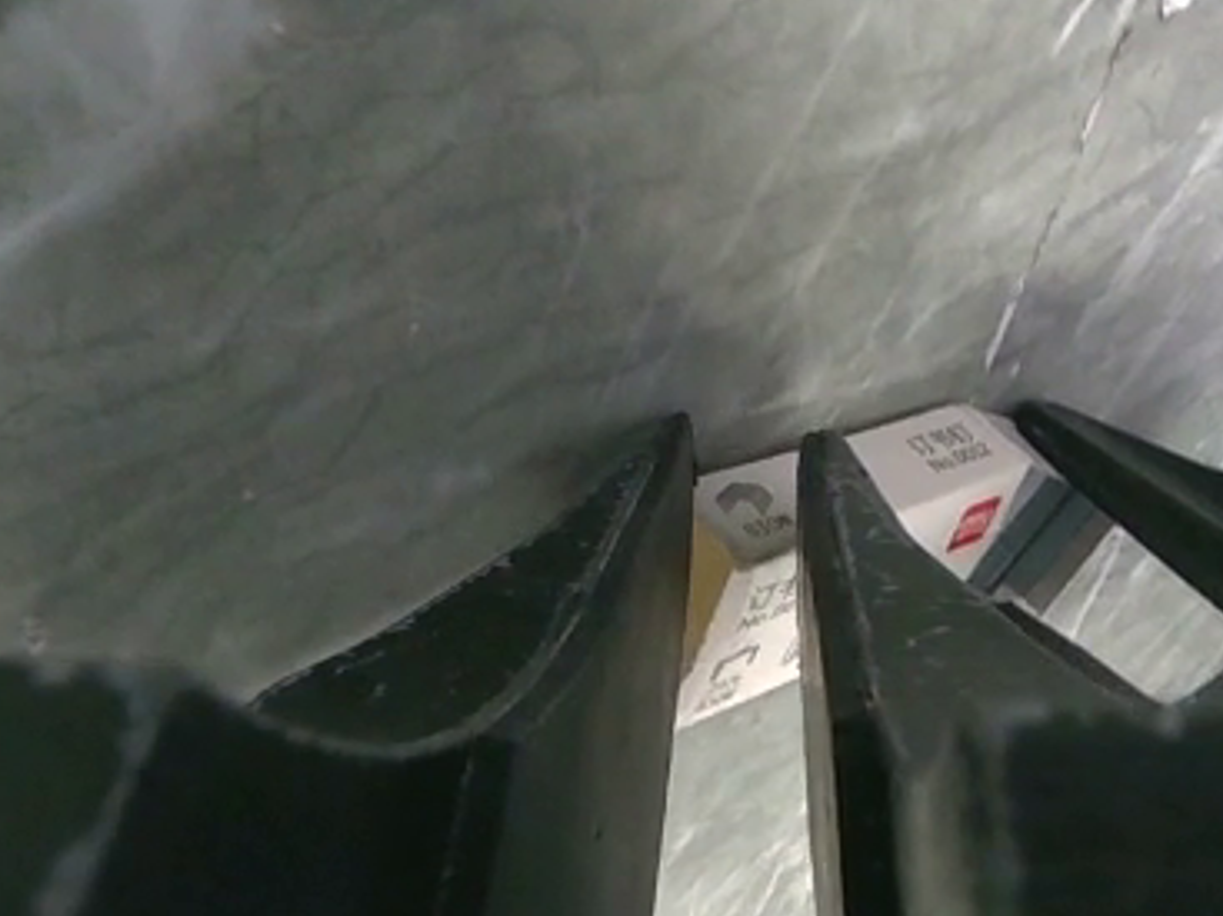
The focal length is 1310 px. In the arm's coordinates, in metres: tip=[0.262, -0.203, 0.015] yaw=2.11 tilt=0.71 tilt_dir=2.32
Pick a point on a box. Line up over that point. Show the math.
Box: pixel (951, 471)
Spot straight below the gripper: (706, 417)
Error right in the image ≈ 0.031 m
Error up in the image ≈ -0.022 m
Image right, in the arm's axes = (cos(yaw), sin(yaw)) = (cos(2.11), sin(2.11)) = (-0.513, 0.858)
Image up, in the arm's axes = (-sin(yaw), cos(yaw)) = (-0.858, -0.513)
Move = error right * image right + error up * image up = 0.031 * (-0.513, 0.858) + (-0.022) * (-0.858, -0.513) = (0.003, 0.038) m
Target = tip + move = (0.262, -0.203) + (0.003, 0.038) = (0.265, -0.165) m
Length of the move = sqrt(0.003^2 + 0.038^2) = 0.038 m
Already lined up (within 0.02 m)? 0.038 >= 0.02, so no
